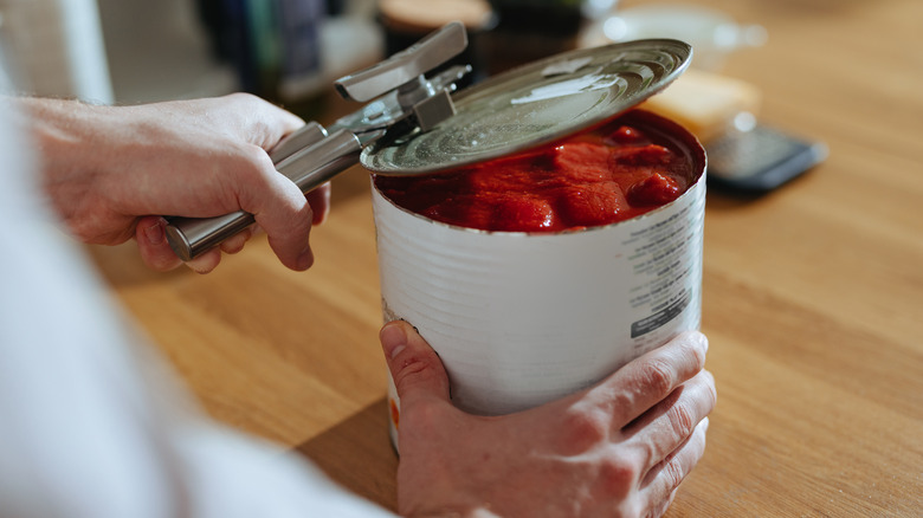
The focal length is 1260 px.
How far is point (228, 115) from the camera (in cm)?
63.4
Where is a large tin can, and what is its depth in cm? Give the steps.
Position in the image: (544, 292)
Edge pixels: (386, 318), (701, 257)
Apparent size = √((701 − 386)² + (318 − 257)²) = 321 px
Actual size ≈ 14.1 cm
Depth = focal length × actual size / apparent size = 1260 × 14.1 / 321 = 55.3 cm
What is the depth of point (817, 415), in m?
0.67
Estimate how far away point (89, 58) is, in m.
0.88
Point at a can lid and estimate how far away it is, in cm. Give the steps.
Position in the image: (533, 105)
Edge pixels: (362, 164), (691, 49)
Apparent size = √((691 − 362)² + (164 − 49)²) = 349 px
Actual size ≈ 16.5 cm
Depth = focal length × actual size / apparent size = 1260 × 16.5 / 349 = 59.6 cm
